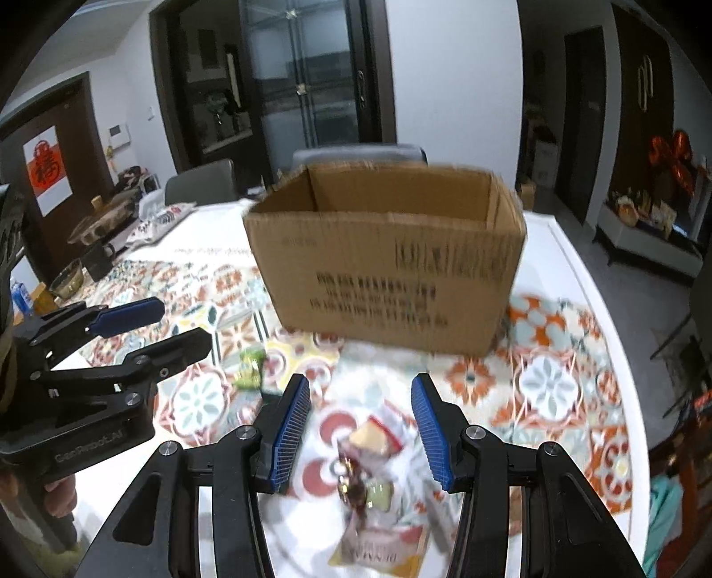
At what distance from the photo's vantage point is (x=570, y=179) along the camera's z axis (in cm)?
208.3

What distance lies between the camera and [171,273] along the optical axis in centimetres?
45.7

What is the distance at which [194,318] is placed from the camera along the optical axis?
1.151 ft

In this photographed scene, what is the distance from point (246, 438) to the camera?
0.237ft

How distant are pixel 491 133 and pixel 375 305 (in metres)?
1.212

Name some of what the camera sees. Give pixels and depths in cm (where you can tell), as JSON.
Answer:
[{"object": "glass bowl", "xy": [66, 277]}, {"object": "light green packet", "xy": [251, 368], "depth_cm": 26.7}, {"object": "patterned pack", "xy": [159, 220], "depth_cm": 59.5}, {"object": "dark mug", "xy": [99, 260]}]

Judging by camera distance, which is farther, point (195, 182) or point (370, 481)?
point (195, 182)

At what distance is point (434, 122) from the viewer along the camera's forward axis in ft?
3.314

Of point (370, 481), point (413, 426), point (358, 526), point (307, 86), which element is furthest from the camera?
point (307, 86)

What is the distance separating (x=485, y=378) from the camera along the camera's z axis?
24.6 cm

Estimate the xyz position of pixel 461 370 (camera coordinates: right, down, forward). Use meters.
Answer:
(0.101, 0.064, 0.257)

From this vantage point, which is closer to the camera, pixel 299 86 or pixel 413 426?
pixel 413 426

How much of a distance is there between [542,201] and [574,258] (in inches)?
104.89

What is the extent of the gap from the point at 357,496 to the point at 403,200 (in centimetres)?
30.7

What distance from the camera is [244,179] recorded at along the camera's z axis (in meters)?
2.193

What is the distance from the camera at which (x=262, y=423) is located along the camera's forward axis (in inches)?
3.34

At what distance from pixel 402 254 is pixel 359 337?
119 millimetres

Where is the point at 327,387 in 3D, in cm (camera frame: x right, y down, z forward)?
(-3.2, 7.9, 25.9)
